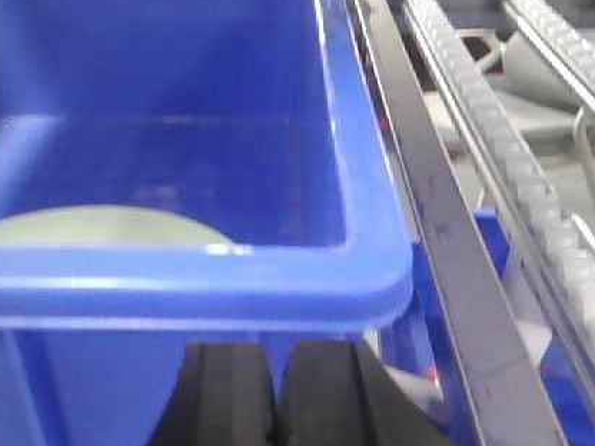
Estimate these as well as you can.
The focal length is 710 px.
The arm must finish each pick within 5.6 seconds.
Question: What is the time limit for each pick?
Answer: 5.6 seconds

Question: Compared with the green plate at (92, 226), is the surface at (285, 256) farther from the camera? Write 1 for yes and 0 for no.
Answer: 0

Question: The blue bin at (176, 280) or the surface at (138, 213): which one is farther away from the camera? Answer in a sentence.
Answer: The more distant is the surface at (138, 213).

Question: what depth is the point at (421, 193) at
Tell me briefly.
Answer: Estimated at 490 mm.

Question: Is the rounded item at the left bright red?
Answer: No, it is a pale greenish white.

Question: I'd like the distance from the camera to the surface at (116, 155). Tell me briefly.
Answer: Maybe 591 mm.

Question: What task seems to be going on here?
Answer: Probably picking an item from a container

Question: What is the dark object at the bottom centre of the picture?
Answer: It is the pair of dark fingers of the gripper.

